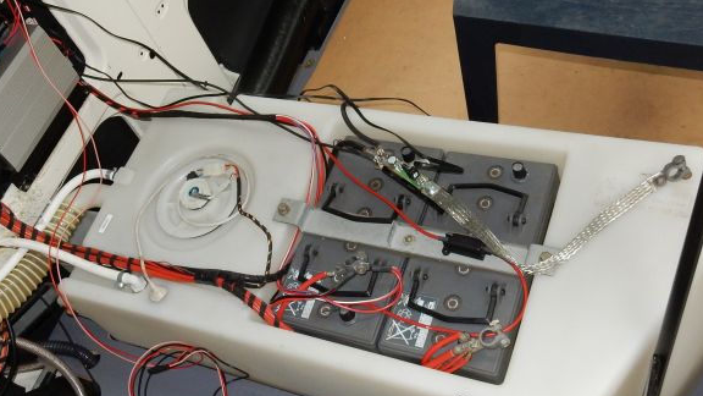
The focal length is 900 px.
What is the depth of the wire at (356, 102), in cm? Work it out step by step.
Endpoints: (303, 89), (431, 112)
Actual span ≈ 21.6 cm
Span in pixels = √((431 − 303)² + (112 − 89)²) = 130 px
Depth = focal length × actual span ÷ span in pixels = 900 × 21.6 ÷ 130 = 149.5 cm
